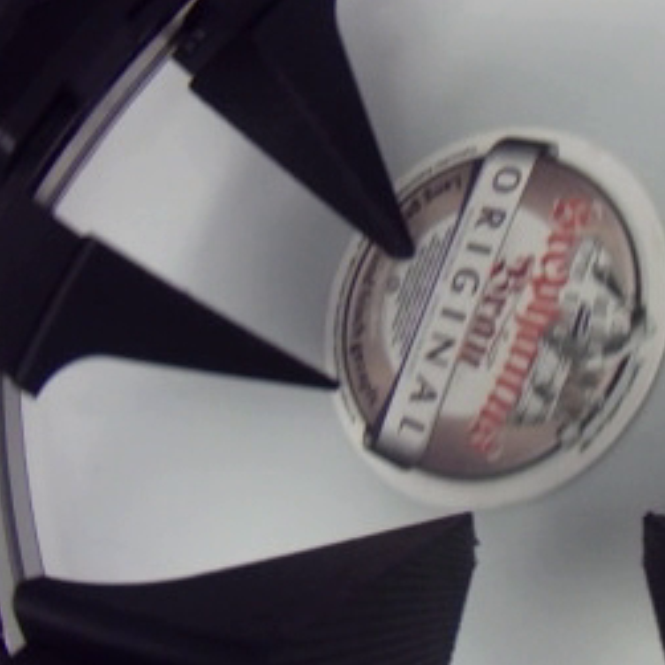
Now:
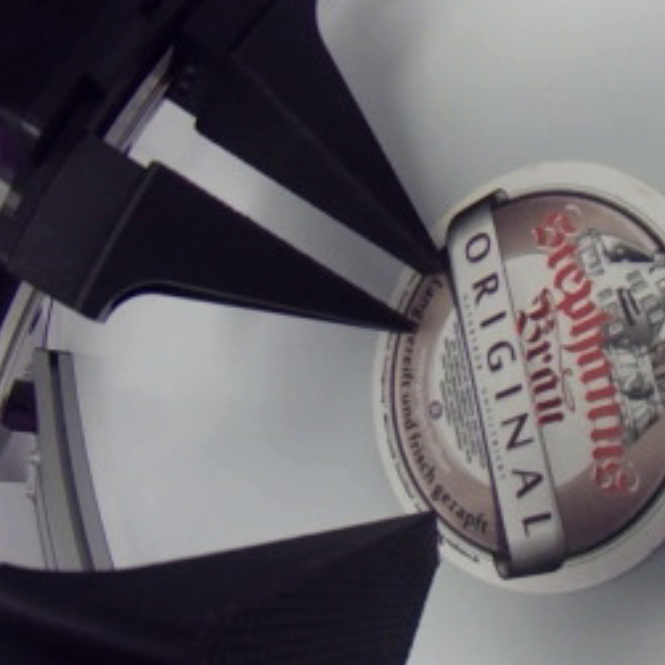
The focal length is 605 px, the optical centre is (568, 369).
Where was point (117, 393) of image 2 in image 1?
hidden
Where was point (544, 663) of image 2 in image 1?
out of view
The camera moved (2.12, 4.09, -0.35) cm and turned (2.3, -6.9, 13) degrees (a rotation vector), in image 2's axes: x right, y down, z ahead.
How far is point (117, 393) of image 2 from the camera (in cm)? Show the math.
In image 1: hidden, so can't triangulate
Depth by eye ≈ 30.4 cm
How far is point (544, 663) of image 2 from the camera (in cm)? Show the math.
In image 1: out of view, so can't triangulate
Depth by eye ≈ 13.0 cm
